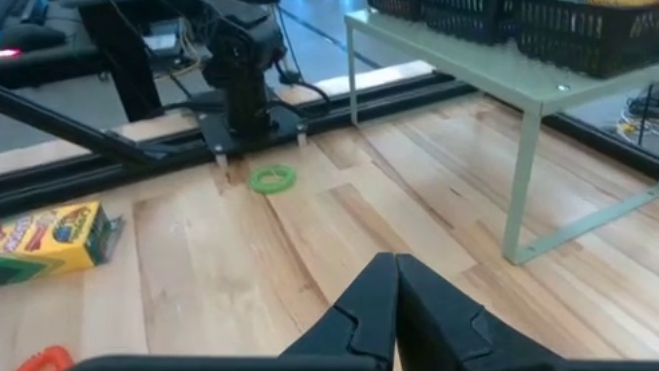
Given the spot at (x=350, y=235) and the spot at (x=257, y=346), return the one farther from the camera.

The spot at (x=350, y=235).

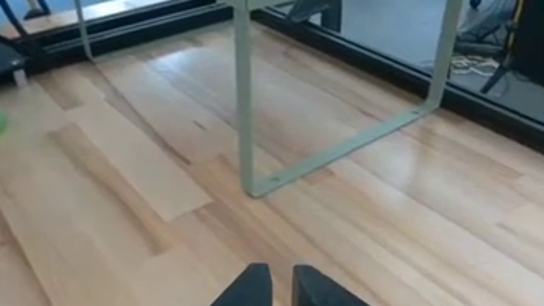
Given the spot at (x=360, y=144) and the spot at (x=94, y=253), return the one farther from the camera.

The spot at (x=360, y=144).

